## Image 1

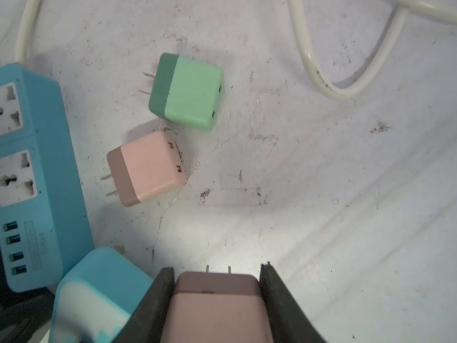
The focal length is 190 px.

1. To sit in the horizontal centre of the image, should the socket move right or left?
right
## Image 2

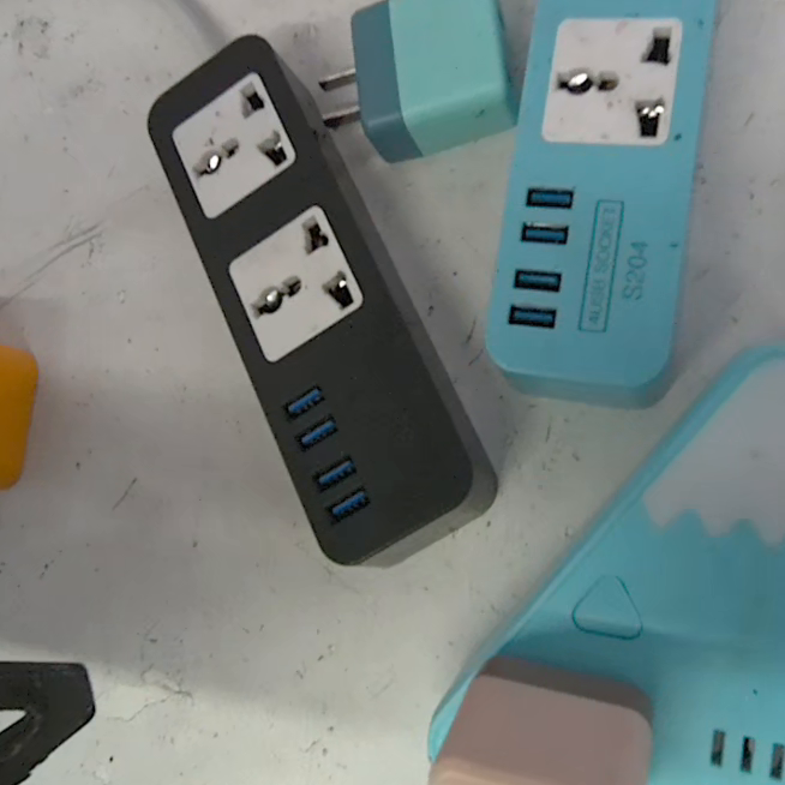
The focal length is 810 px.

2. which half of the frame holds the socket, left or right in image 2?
right
